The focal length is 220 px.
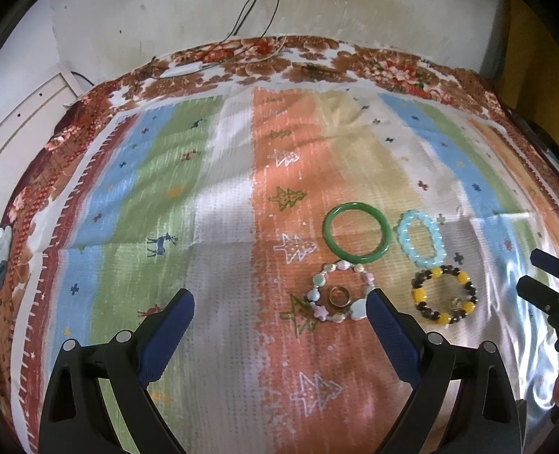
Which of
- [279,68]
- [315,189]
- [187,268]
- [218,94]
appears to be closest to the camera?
[187,268]

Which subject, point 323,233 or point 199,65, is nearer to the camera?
point 323,233

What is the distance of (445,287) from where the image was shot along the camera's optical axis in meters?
0.183

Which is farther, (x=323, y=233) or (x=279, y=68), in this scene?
(x=279, y=68)

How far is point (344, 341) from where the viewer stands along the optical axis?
164 mm

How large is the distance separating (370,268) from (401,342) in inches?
5.53

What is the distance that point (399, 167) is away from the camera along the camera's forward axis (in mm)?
286

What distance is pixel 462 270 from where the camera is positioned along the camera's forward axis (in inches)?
7.51

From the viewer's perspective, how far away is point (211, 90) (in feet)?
1.528

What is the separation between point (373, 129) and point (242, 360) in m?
0.398

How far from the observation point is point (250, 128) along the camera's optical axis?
0.346 meters

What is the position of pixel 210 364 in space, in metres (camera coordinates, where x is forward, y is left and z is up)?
(0.150, 0.056, -0.111)

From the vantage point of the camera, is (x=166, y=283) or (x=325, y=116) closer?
(x=166, y=283)

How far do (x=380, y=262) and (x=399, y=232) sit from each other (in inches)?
1.79

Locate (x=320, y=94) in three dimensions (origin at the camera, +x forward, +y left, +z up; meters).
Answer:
(0.430, -0.092, 0.294)

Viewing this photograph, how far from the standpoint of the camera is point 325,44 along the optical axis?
1.918 ft

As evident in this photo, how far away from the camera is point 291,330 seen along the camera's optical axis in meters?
0.171

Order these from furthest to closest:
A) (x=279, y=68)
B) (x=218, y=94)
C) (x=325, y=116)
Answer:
(x=279, y=68) > (x=218, y=94) > (x=325, y=116)

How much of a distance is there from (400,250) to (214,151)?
0.283 metres

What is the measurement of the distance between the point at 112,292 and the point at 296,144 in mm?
312

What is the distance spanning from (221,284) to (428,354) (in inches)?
6.84

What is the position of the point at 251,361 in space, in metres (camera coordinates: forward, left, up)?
(0.153, 0.023, -0.107)

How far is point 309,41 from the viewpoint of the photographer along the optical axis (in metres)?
0.591
